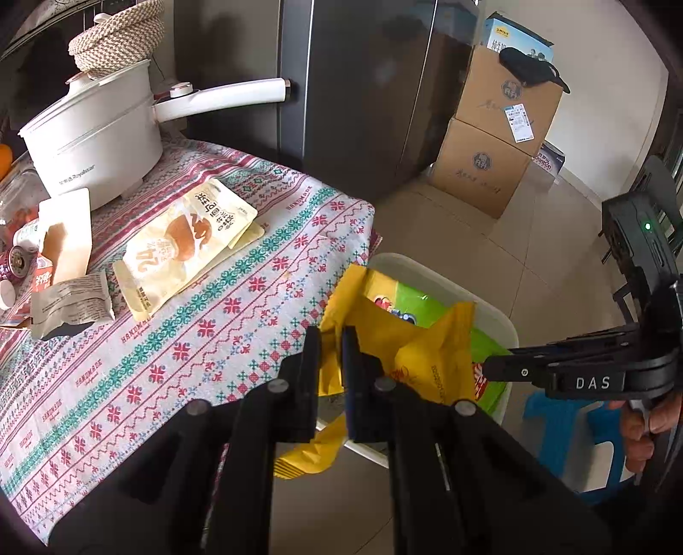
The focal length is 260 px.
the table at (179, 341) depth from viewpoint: 18 centimetres
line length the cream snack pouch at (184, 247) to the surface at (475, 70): 93 centimetres
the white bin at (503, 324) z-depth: 27 centimetres
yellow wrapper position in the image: (431, 355)
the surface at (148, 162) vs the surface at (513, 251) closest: the surface at (148, 162)
